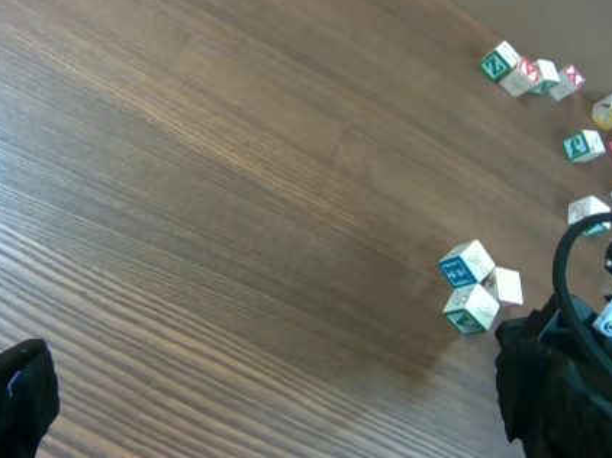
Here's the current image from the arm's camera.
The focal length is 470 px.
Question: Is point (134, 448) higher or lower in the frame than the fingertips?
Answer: In the frame, point (134, 448) appears lower than the fingertips.

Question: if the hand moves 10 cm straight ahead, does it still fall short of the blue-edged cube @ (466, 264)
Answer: yes

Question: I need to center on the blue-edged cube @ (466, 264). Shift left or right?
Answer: Going by the photo, right.

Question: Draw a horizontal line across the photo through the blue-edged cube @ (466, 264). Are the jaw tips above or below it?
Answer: The jaw tips appear below the blue-edged cube @ (466, 264) in the photo.

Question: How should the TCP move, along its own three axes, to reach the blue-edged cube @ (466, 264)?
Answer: Go 15.5 cm right, 15.7 cm down and 26.8 cm forward.

